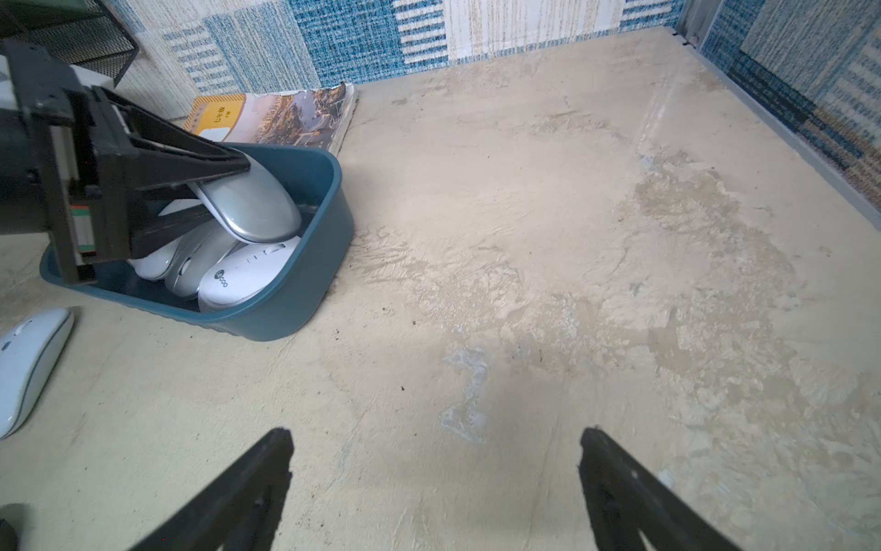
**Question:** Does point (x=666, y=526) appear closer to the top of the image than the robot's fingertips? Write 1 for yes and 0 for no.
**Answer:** 0

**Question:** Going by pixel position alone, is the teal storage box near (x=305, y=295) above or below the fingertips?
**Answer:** Above

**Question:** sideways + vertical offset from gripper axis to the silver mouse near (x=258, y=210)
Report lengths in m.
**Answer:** Left 0.137 metres, then up 0.022 metres

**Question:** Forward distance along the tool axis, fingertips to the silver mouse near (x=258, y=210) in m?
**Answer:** 0.167 metres

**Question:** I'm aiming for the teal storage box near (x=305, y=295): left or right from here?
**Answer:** Left

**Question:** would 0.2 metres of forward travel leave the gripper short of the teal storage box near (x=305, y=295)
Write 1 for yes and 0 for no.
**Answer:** 0

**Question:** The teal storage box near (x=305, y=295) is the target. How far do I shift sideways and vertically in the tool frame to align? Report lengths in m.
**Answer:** Left 0.104 metres, then down 0.036 metres

